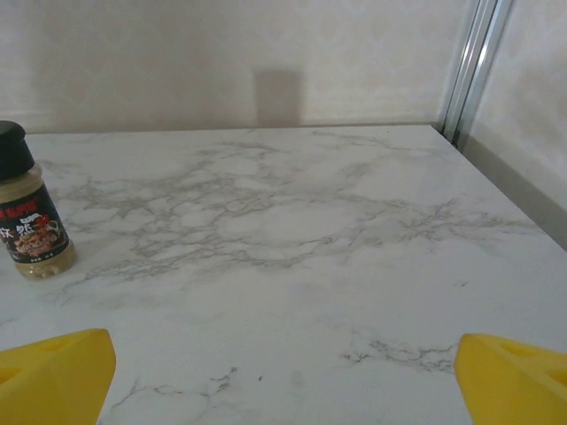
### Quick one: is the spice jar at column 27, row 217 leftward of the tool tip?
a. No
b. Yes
b. Yes

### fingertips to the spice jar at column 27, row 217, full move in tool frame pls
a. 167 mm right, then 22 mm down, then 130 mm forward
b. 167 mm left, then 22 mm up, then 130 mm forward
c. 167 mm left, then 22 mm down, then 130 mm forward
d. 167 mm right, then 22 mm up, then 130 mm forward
c. 167 mm left, then 22 mm down, then 130 mm forward

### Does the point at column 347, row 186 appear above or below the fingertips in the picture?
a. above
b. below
a. above

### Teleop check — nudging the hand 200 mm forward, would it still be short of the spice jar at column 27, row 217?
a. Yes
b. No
b. No

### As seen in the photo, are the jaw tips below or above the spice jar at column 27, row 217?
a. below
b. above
a. below

